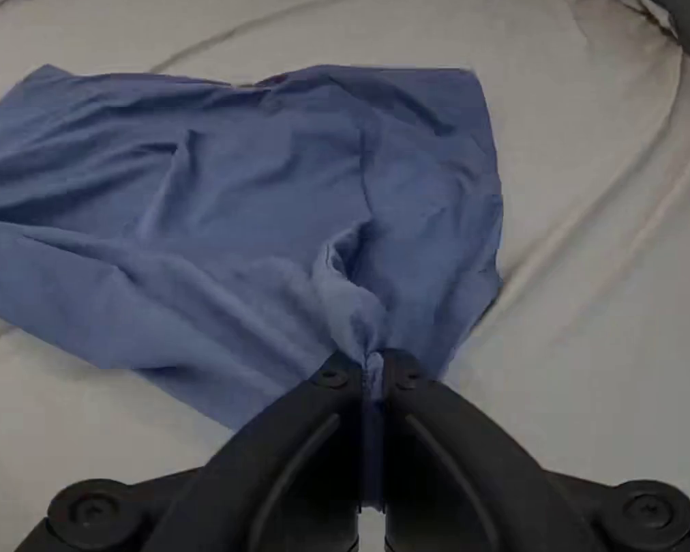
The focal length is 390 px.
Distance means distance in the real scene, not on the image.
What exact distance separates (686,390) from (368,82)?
0.41 metres

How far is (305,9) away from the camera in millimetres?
503

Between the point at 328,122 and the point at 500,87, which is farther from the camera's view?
the point at 500,87

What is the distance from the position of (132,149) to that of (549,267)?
1.257 feet

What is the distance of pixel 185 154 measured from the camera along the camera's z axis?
298mm

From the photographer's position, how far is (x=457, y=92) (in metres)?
0.38

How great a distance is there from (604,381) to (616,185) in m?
0.21

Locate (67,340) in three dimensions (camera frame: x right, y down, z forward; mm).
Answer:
(-192, 54, 228)

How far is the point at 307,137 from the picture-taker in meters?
0.30

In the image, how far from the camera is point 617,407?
23.8 cm

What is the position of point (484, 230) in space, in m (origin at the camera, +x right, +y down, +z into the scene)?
(0.112, -0.034, 0.297)

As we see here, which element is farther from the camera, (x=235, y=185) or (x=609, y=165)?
(x=609, y=165)

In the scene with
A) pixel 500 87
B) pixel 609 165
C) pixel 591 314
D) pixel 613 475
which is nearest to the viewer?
pixel 613 475

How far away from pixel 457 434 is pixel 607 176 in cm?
38.6

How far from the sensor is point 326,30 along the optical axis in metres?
0.47

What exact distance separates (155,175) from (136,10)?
50.3cm

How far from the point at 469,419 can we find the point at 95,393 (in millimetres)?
271

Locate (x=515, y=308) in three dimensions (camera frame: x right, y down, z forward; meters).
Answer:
(0.128, 0.029, 0.278)

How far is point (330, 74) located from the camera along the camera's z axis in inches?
13.78

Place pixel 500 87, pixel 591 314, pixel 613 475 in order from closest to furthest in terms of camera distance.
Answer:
1. pixel 613 475
2. pixel 591 314
3. pixel 500 87

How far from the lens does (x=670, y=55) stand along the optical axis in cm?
49.6

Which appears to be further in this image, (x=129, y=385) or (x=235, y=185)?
(x=235, y=185)

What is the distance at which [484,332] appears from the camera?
0.27 meters
